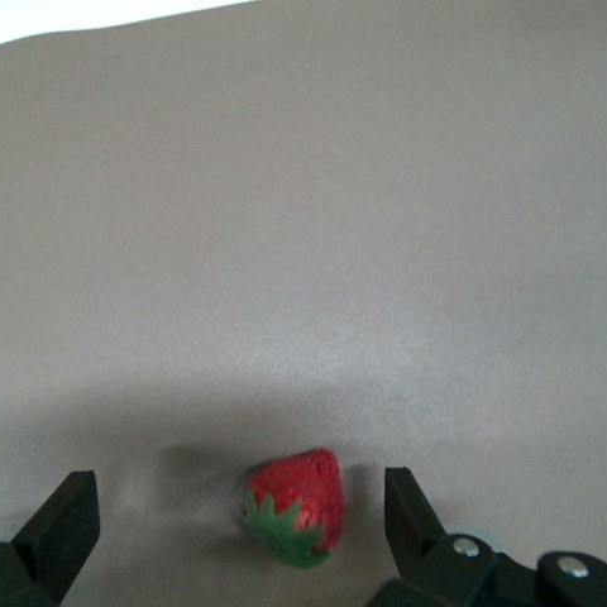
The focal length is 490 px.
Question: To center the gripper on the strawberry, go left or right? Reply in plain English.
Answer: For the strawberry, it's right.

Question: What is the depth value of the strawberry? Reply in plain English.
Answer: I'd say 14.7 cm.

